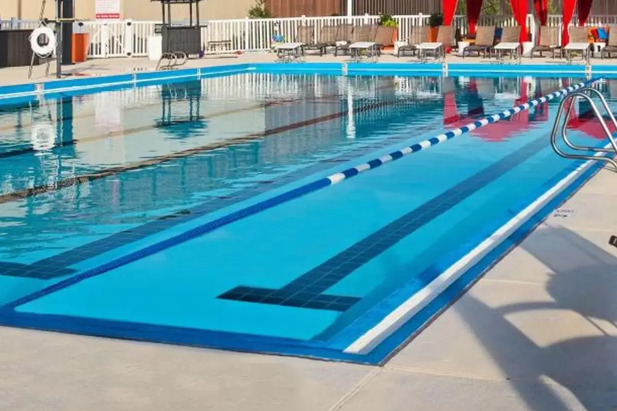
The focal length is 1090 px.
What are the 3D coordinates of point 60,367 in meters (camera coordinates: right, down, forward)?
(-0.94, 0.62, 4.44)

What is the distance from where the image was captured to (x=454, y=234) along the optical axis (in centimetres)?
822

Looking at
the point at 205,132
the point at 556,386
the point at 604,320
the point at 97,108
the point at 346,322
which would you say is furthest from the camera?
the point at 97,108

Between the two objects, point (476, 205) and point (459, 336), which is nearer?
point (459, 336)

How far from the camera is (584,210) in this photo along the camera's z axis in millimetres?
7122

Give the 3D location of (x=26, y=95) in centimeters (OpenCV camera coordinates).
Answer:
(-468, -187, 1909)

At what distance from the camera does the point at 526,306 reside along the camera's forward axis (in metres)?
4.96

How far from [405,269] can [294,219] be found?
1.67 metres

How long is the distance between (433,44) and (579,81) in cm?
735

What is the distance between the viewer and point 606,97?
743 inches

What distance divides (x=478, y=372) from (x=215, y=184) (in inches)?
251

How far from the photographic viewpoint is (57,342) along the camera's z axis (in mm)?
4817

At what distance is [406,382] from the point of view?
13.2 ft

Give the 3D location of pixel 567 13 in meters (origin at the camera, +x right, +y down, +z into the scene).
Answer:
(6.47, -4.80, 26.66)

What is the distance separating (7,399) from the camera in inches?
161

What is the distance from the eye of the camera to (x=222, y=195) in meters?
9.68

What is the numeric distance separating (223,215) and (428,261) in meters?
1.89

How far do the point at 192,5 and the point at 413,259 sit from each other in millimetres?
26743

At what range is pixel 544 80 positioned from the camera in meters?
22.5

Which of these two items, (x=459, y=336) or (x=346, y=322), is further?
(x=346, y=322)

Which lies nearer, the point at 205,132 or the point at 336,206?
the point at 336,206

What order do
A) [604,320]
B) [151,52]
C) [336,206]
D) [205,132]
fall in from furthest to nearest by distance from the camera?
[151,52]
[205,132]
[336,206]
[604,320]

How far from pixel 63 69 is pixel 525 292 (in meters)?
20.1
